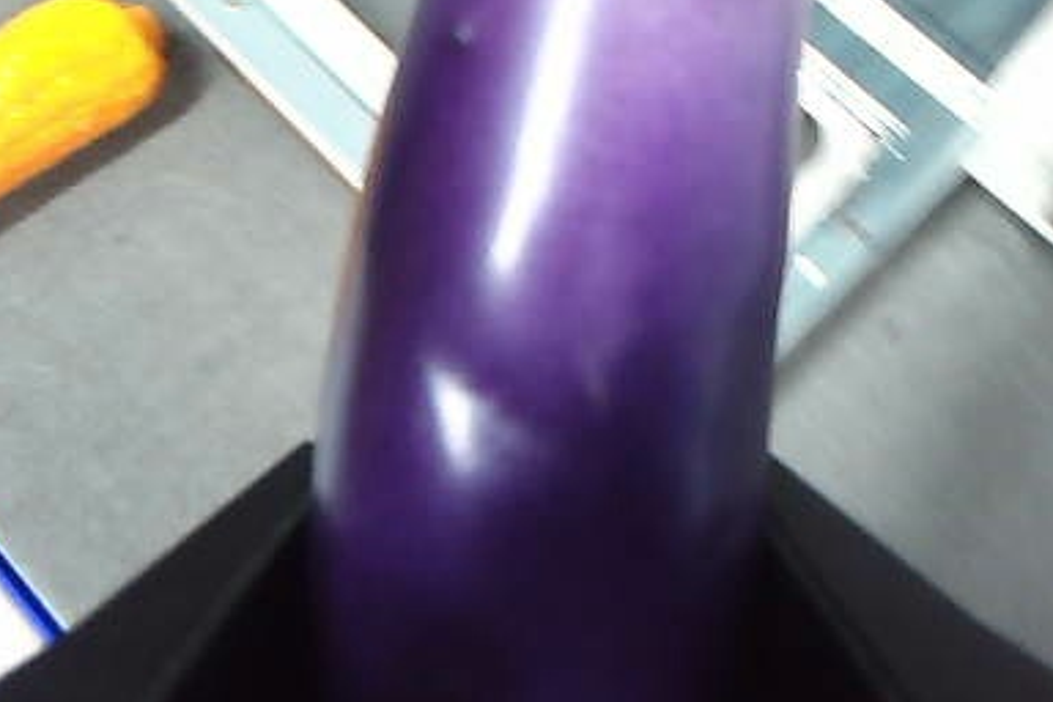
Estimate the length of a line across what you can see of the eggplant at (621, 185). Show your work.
True size ≈ 3.1 cm
Endpoints: (375, 160), (784, 202)
Size in pixels = √((784 - 375)² + (202 - 160)²) = 411 px
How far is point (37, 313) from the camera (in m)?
0.404
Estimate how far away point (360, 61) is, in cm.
44.7
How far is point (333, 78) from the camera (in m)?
0.445
